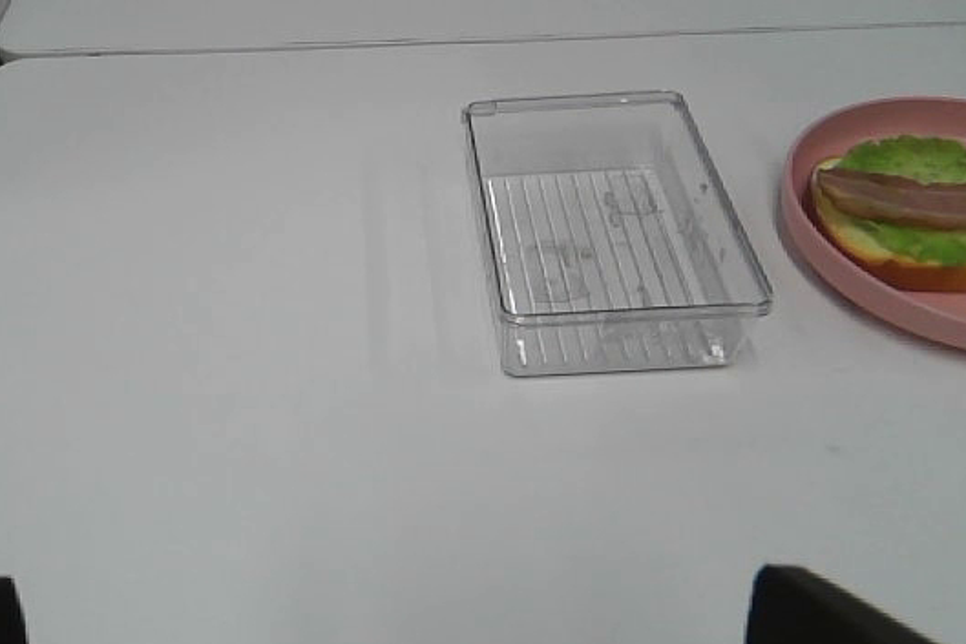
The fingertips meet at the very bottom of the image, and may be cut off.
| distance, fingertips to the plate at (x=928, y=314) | 44 centimeters |
